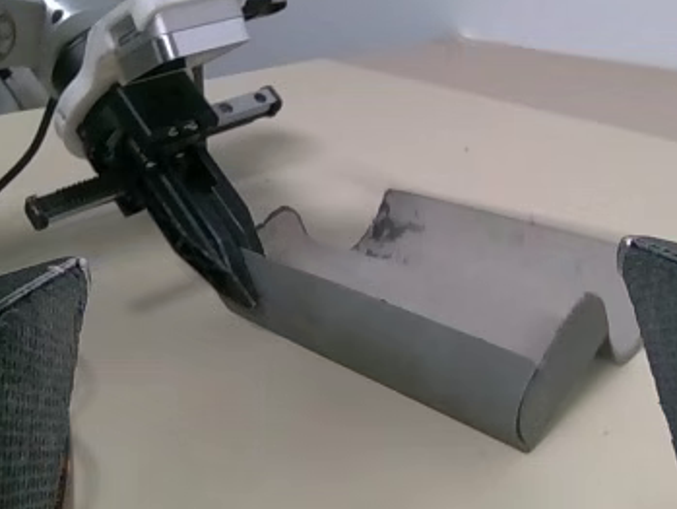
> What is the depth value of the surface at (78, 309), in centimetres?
9.0
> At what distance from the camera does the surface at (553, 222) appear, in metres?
0.406
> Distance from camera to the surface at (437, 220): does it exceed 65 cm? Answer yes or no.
no
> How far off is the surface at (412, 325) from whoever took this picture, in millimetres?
254
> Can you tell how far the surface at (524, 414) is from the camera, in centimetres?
23.7
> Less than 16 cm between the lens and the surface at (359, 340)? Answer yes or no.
no
